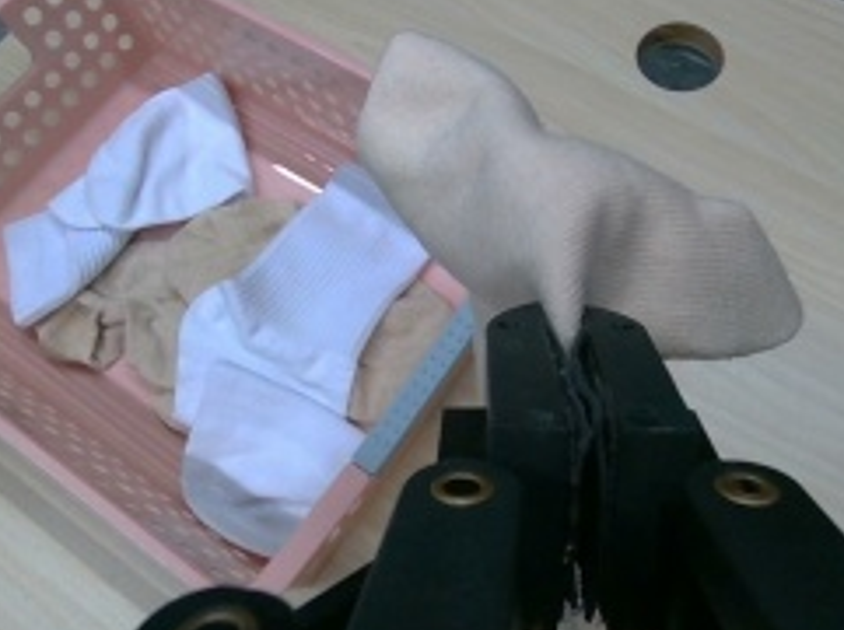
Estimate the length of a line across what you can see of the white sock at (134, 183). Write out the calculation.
Physical size ~ 14.0 cm
Endpoints: (8, 262), (237, 120)
Size in the image = sqrt((237 - 8)**2 + (262 - 120)**2) = 269 px
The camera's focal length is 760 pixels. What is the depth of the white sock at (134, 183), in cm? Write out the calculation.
Depth = focal length * physical size / size in the image = 760 * 14.0 / 269 = 39.6 cm
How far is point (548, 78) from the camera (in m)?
0.431
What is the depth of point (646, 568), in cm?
7.9
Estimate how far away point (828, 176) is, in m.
0.398
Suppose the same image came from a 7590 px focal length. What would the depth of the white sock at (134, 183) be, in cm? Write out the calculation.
Depth = focal length * physical size / size in the image = 7590 * 14.0 / 269 = 395.0 cm
